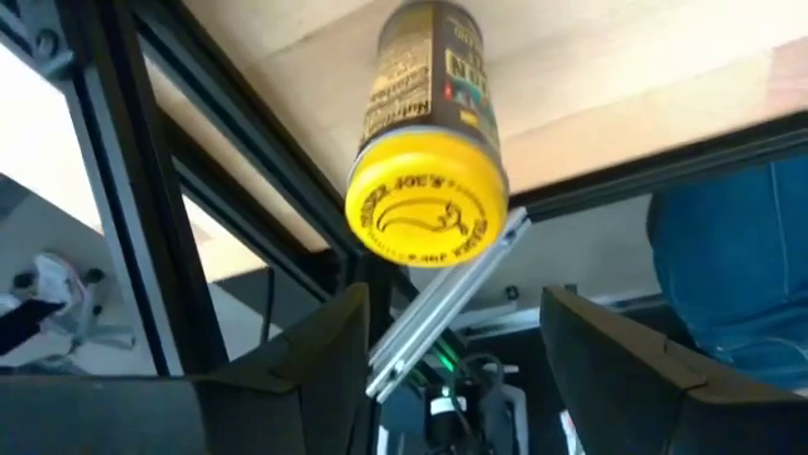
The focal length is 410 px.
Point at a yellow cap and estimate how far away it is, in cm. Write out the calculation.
Position in the image: (427, 195)
Edge pixels: (347, 194), (506, 202)
Apparent span = sqrt((506 - 347)^2 + (202 - 194)^2) = 159 px
Physical span: about 4.8 cm
Depth = focal length * physical span / apparent span = 410 * 4.8 / 159 = 12.4 cm
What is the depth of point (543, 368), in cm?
146.1
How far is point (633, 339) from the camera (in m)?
0.07
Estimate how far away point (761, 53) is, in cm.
19.1
